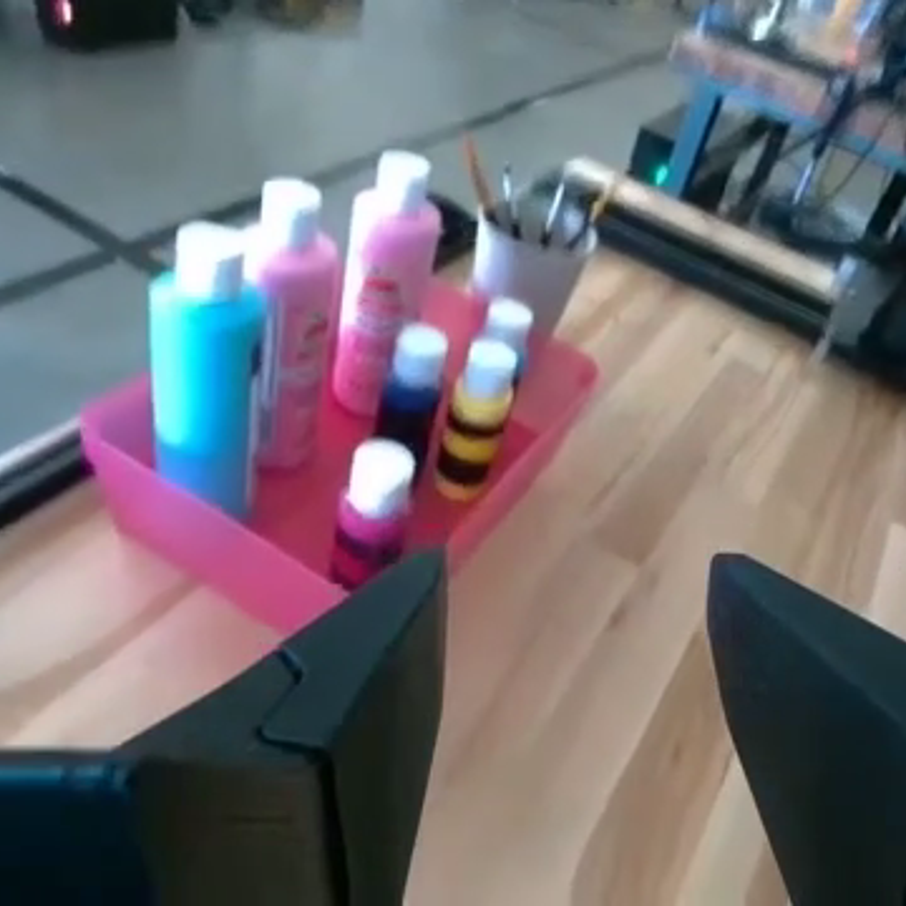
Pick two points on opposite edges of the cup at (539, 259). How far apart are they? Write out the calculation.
Actual span: about 7.5 cm
Opposite edges: (479, 229), (578, 279)
Span in pixels = sqrt((578 - 479)^2 + (279 - 229)^2) = 111 px
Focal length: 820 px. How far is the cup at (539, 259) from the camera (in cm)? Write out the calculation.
Distance from the camera = focal length * actual span / span in pixels = 820 * 7.5 / 111 = 55.4 cm
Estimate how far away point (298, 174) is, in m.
2.700
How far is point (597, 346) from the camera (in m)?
0.667
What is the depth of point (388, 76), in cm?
360.9
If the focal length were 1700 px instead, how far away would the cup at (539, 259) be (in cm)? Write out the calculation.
Distance from the camera = focal length * actual span / span in pixels = 1700 * 7.5 / 111 = 114.9 cm
